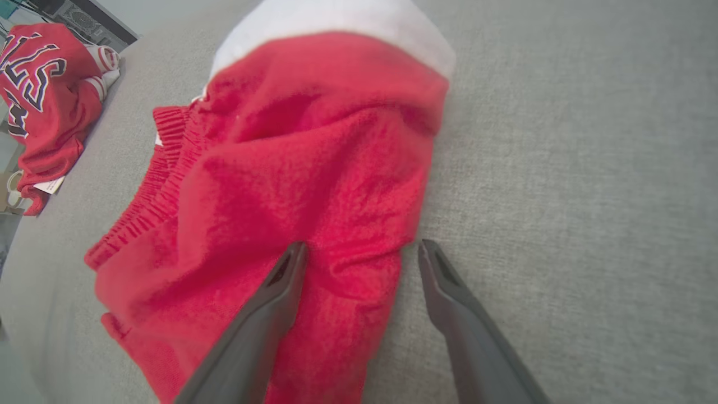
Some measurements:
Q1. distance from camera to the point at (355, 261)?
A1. I'd estimate 10.3 cm.

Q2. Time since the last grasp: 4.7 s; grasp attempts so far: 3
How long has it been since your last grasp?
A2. 4.7 s

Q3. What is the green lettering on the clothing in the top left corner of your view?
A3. The lettering isn't green; it's black with white outlines.

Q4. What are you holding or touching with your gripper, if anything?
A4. The gripper's jaws are open at the edge of a red and white piece of fabric, and it doesn't seem to be gripping anything.

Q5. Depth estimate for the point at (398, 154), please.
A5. It's about 9.5 cm away.

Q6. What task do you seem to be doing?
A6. Handling or folding clothes

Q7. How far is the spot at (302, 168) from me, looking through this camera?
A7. That's 9.4 cm.

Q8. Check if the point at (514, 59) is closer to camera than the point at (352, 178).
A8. Nope.

